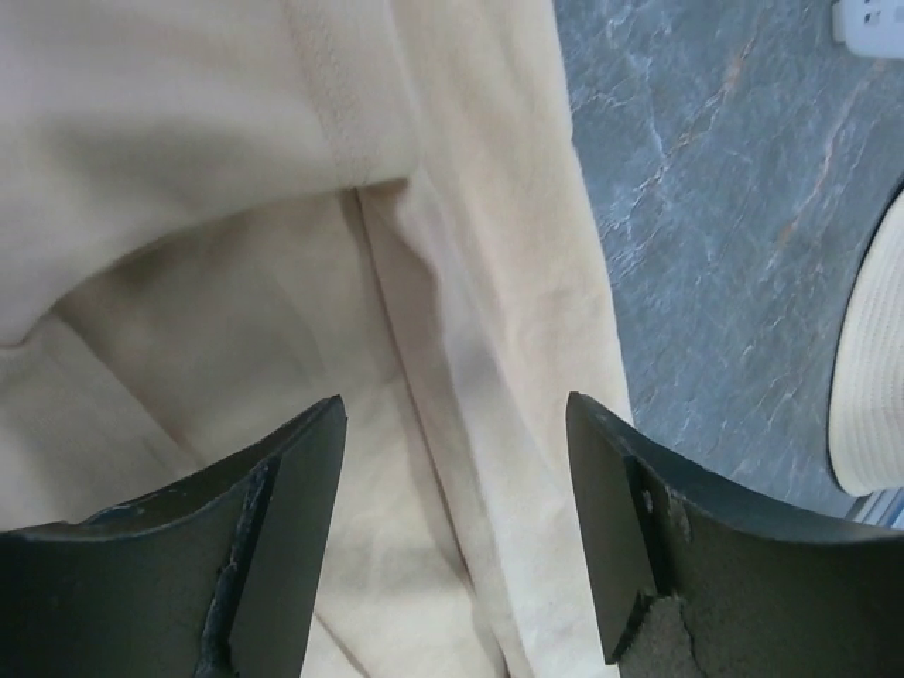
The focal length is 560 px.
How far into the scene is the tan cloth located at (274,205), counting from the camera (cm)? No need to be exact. 13
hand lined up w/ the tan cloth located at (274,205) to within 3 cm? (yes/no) No
